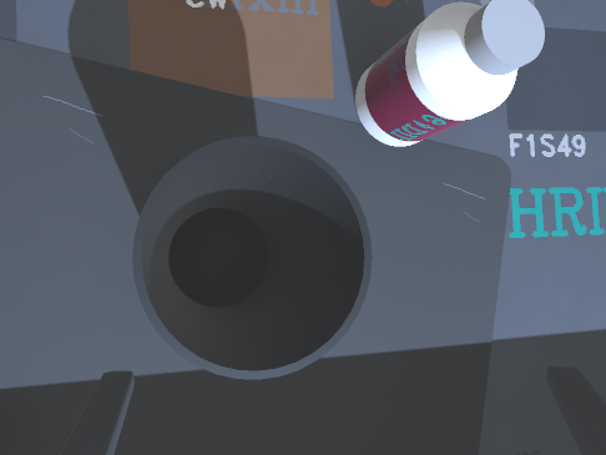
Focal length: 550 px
**Question:** What distance is the bottle @ column 449, row 69 from the camera at? Round it.
**Answer:** 25 cm

**Question:** What distance is the cup @ column 252, row 257 from the camera at? Round it.
**Answer:** 30 cm

**Question:** What distance is the spot at column 256, row 268 from the camera at? Round it.
**Answer:** 30 cm

